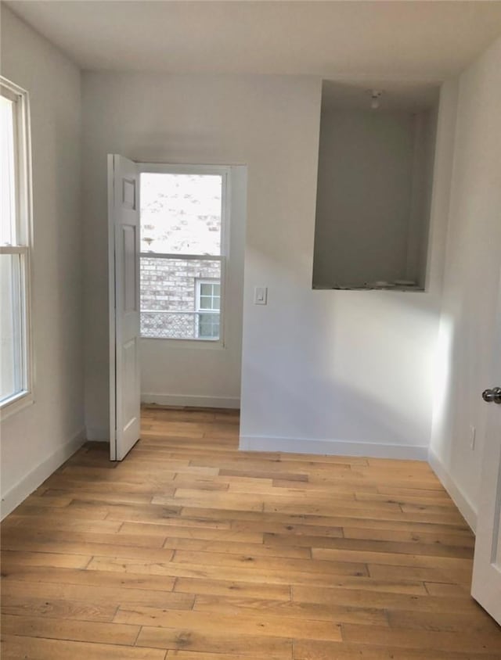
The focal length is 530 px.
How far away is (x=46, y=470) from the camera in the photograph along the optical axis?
10.5ft

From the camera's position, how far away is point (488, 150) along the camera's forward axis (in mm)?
2848

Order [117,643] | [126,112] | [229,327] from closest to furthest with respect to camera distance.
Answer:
1. [117,643]
2. [126,112]
3. [229,327]

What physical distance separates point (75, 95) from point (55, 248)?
1.06 metres

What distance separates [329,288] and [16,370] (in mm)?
2054

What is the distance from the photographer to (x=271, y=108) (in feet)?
11.5

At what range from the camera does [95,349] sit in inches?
149

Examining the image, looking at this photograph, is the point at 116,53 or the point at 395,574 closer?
the point at 395,574

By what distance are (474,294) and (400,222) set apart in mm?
1434

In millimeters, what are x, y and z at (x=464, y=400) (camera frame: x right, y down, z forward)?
(1240, 410, 3047)

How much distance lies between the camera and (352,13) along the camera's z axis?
248cm

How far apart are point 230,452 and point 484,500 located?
1.94 metres

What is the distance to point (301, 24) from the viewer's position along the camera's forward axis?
2.63 m

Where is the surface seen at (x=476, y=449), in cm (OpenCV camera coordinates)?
(121, 64, 282)

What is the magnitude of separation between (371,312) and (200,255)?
179 cm

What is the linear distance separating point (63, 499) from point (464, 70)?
11.5 feet

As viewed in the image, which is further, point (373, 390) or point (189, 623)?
point (373, 390)

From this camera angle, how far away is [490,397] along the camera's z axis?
204 cm

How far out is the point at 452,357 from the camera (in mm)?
3312

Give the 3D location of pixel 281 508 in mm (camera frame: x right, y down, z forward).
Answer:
(173, 1002, 2945)

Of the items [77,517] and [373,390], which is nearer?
[77,517]

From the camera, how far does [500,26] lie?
258cm

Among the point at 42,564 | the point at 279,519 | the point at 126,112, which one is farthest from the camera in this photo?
the point at 126,112
